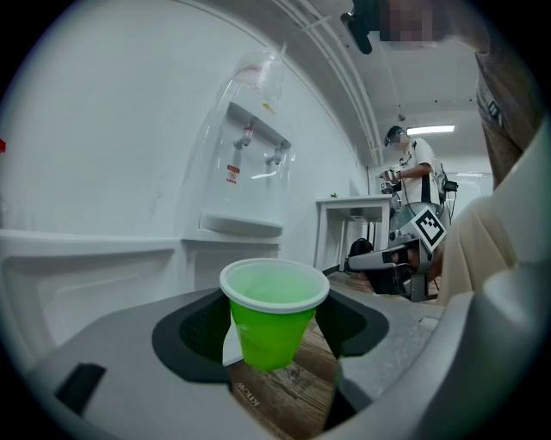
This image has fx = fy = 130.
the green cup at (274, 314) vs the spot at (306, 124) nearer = green cup at (274, 314)
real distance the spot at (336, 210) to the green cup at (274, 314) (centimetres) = 125.7
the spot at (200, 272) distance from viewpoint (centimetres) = 26.6
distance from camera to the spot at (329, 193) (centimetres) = 136.6
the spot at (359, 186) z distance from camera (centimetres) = 266.4
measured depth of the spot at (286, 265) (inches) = 4.4
